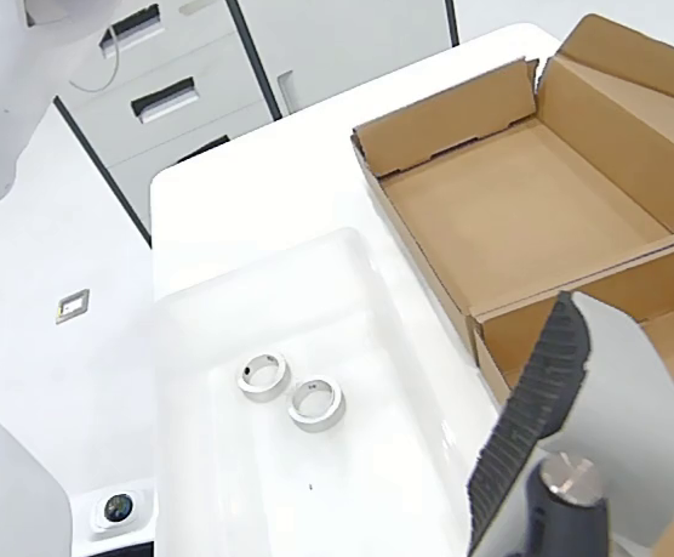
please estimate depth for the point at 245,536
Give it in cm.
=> 43.3 centimetres.
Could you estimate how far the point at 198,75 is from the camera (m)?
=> 1.082 metres.
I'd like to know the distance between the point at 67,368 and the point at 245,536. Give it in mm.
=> 1532 millimetres.
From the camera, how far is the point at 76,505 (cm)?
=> 87.4 centimetres.
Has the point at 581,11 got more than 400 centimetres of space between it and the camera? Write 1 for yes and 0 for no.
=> 0
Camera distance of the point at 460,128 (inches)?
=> 27.2 inches.
